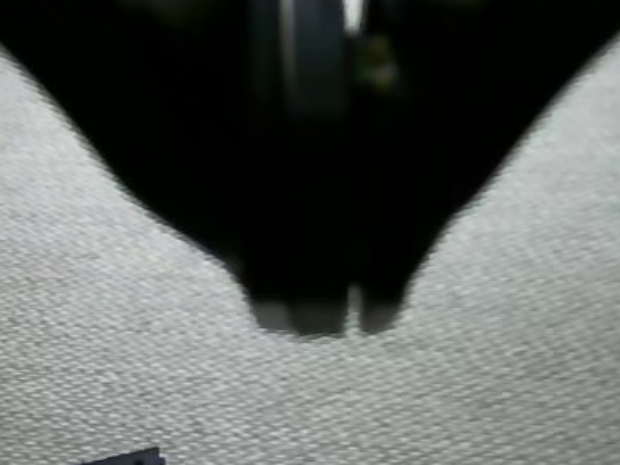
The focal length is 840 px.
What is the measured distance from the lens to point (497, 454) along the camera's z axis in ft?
1.937

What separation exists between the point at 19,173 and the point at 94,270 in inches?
5.84

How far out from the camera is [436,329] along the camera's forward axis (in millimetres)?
656

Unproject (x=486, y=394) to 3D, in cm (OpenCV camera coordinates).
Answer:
(12.7, 11.6, 62.1)

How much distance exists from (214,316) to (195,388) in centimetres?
6.3

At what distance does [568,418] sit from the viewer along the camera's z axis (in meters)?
0.604

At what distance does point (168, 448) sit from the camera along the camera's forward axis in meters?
0.609

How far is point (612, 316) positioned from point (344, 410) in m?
0.218

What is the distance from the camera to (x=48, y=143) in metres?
0.815

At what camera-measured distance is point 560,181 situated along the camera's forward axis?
743 millimetres

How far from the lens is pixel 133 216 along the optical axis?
0.749 meters

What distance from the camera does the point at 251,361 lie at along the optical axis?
65.0cm

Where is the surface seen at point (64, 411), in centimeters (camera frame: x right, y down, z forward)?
(-18.1, 13.2, 63.3)

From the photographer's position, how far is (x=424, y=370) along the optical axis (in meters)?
0.635

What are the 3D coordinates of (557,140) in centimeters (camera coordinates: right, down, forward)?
(22.7, -8.4, 77.6)
